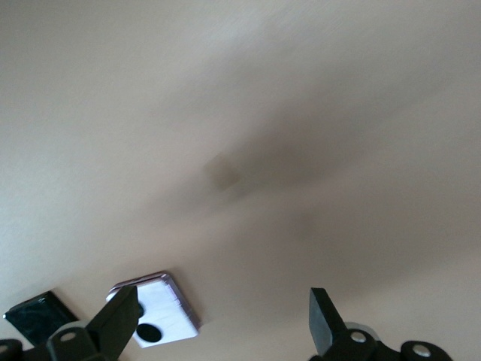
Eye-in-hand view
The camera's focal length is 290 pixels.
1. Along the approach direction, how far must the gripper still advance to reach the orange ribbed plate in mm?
This image doesn't seem to have an orange ribbed plate in it.
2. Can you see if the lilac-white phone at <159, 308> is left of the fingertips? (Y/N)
Y.
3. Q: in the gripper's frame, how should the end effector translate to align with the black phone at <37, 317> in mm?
231 mm to the left and 109 mm down to line up with the black phone at <37, 317>.
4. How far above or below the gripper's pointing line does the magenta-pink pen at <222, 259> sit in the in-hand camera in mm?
The camera can't see the magenta-pink pen from here.
